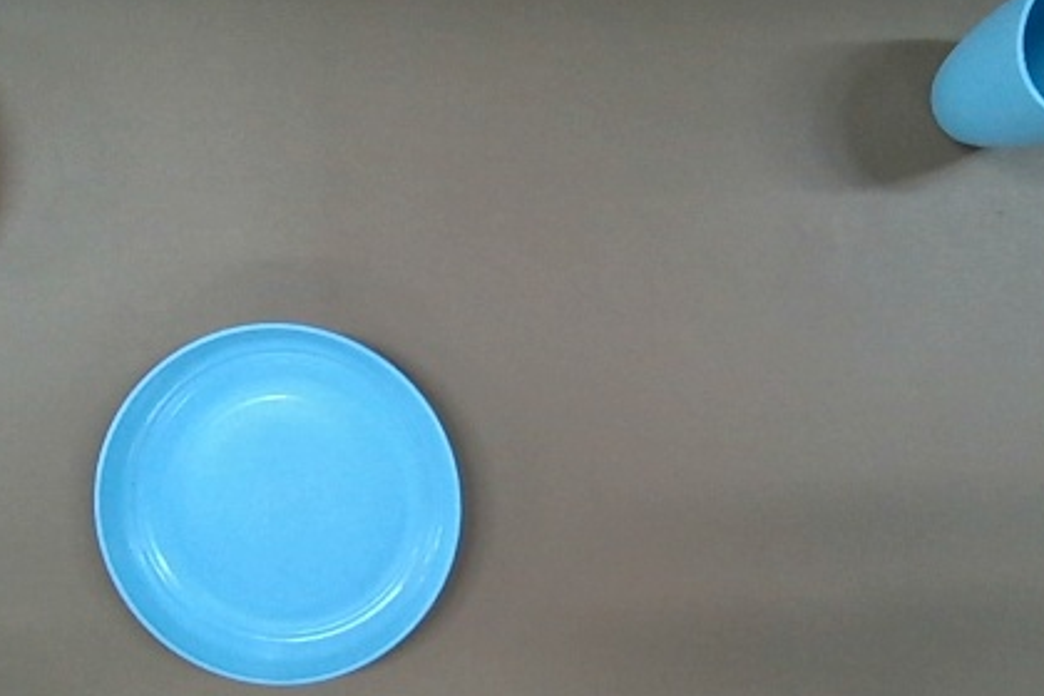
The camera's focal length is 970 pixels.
Judging by the image, how wide do you think the light blue plate is in inches? Just the number.
Answer:
7.9
If I'm looking through this camera, how far away is the light blue plate in inches? Just the number.
Answer:
21.4
